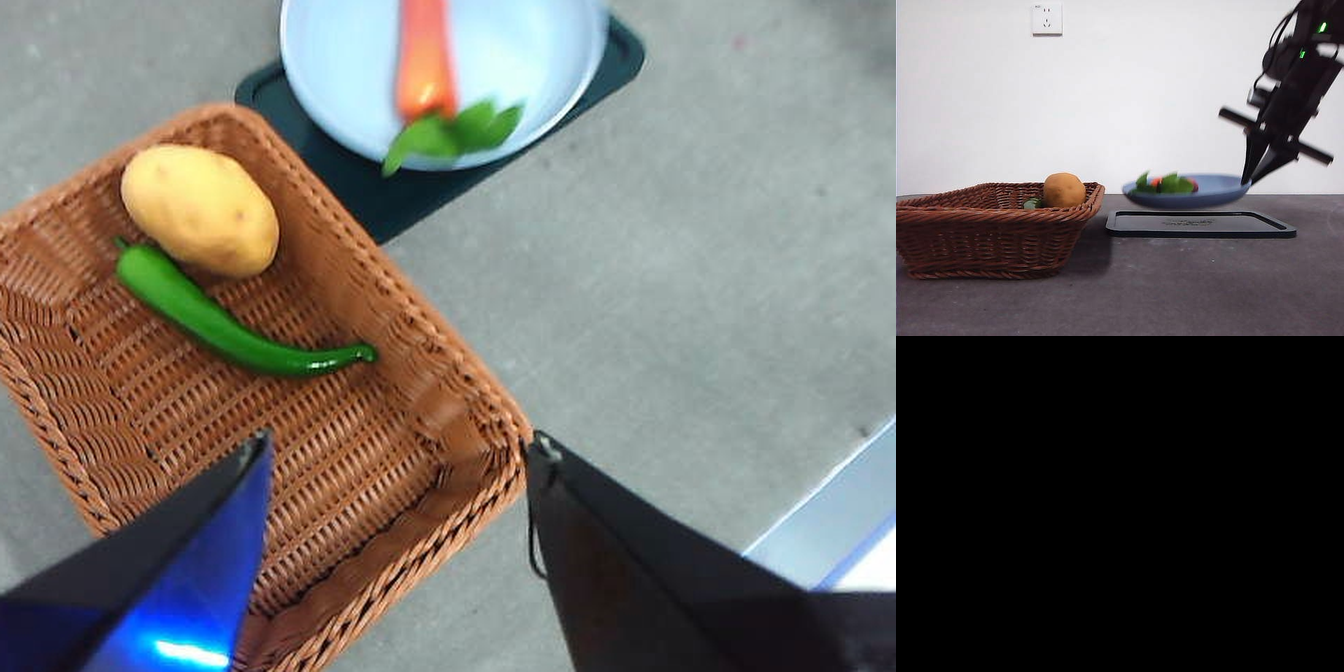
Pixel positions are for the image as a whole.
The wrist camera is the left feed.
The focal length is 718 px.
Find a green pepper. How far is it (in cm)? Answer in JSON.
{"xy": [222, 329], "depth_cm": 40.1}
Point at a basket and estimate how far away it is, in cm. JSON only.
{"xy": [32, 391], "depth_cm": 36.2}
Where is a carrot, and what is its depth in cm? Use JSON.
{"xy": [424, 33], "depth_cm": 50.7}
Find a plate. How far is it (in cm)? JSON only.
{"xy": [343, 25], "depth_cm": 53.3}
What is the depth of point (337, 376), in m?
0.42
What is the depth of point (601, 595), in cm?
9.8
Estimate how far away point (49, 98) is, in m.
0.52
